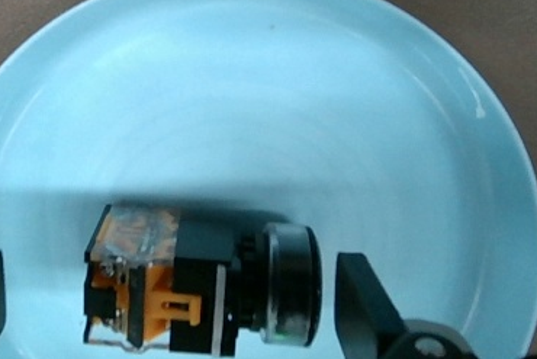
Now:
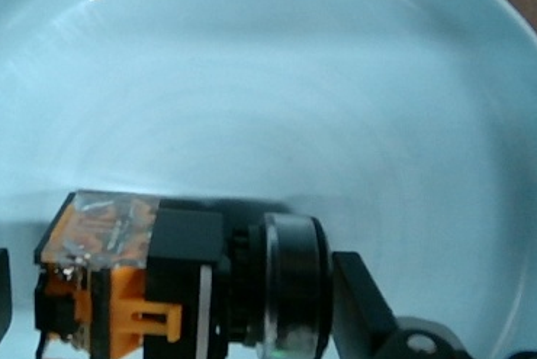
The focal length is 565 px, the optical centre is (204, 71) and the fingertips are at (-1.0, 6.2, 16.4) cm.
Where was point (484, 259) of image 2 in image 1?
[450, 252]
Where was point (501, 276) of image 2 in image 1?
[466, 261]
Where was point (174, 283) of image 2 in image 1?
[195, 278]
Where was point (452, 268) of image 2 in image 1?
[424, 261]
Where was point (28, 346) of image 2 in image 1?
[77, 328]
